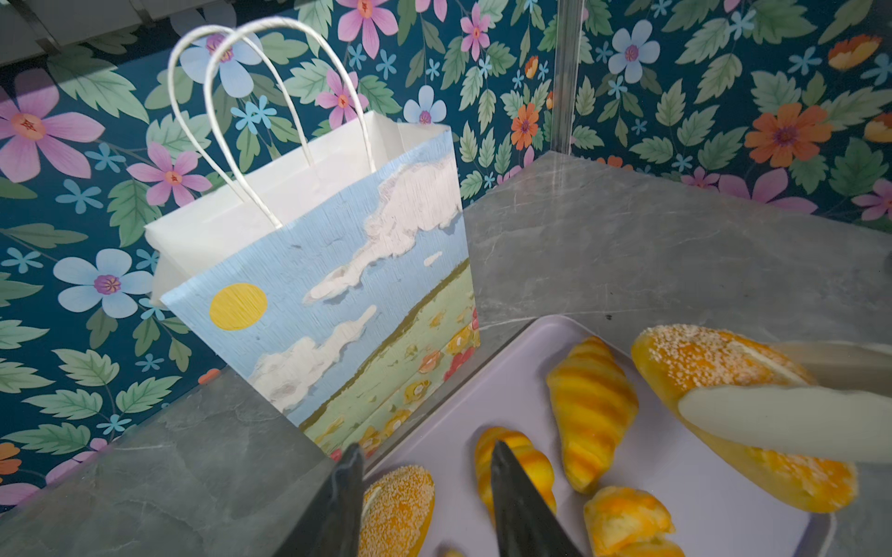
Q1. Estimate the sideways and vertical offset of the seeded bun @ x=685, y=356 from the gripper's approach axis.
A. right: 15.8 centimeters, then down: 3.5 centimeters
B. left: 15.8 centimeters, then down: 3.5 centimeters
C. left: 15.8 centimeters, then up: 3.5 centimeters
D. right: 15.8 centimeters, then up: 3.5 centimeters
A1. A.

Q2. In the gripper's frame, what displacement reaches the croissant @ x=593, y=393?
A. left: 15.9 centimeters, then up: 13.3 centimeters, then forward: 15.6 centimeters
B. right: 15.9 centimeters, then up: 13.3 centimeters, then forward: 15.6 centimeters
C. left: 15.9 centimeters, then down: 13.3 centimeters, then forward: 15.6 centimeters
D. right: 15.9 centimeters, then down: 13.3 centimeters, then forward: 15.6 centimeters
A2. D.

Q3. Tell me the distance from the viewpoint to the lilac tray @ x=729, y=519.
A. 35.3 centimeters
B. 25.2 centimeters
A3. B.

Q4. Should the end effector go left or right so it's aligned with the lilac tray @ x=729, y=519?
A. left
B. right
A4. B.

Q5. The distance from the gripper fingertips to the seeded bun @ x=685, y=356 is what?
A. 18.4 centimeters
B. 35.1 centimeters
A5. A.

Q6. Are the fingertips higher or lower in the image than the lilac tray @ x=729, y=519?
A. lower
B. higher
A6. B.

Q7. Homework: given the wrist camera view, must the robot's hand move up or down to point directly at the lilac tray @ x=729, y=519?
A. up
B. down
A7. B.

